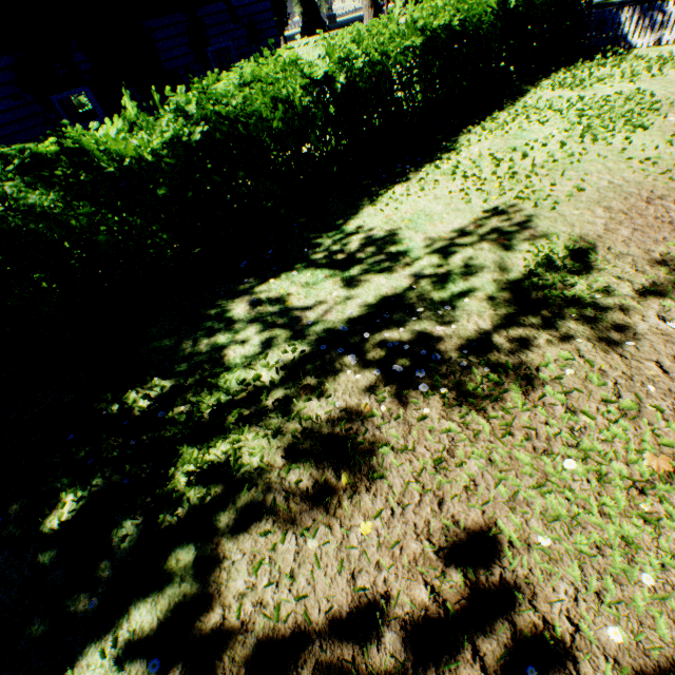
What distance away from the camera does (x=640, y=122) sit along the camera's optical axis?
257 inches

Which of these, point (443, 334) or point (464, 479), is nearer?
point (464, 479)

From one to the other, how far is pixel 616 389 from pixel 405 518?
2231 mm

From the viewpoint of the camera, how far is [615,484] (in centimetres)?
246

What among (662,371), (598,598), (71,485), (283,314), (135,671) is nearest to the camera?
(598,598)

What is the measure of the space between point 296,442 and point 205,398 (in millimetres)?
1342

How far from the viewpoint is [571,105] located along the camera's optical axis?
26.2ft

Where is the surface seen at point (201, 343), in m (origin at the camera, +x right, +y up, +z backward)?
(-1.86, -0.08, -4.64)

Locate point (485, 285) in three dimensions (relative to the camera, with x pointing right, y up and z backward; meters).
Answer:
(1.88, 0.66, -4.29)

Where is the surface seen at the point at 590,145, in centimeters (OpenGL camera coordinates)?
(478, 364, -639)

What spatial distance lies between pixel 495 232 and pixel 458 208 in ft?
3.28

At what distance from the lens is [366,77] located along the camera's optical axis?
22.4 feet

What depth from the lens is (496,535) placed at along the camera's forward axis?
2455 millimetres

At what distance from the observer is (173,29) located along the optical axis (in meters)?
10.3

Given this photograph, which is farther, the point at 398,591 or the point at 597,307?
the point at 597,307

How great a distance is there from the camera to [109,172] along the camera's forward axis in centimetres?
459

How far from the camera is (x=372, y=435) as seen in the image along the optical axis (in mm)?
3166

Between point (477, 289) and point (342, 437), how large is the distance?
2.54 metres

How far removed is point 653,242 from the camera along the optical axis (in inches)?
168

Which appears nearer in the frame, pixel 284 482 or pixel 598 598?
pixel 598 598

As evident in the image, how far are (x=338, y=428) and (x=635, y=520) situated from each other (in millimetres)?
2285

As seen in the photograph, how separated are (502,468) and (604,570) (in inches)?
31.7

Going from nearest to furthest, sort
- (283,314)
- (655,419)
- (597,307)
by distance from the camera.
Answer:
(655,419), (597,307), (283,314)
